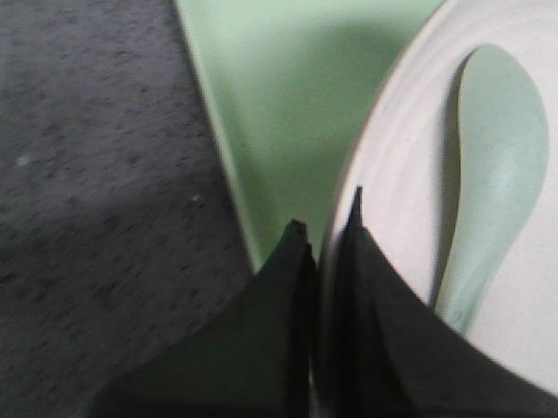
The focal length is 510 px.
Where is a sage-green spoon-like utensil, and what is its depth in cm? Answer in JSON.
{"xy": [503, 130], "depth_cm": 17.8}
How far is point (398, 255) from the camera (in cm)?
16.3
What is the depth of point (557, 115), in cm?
19.7
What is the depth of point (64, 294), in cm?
18.4
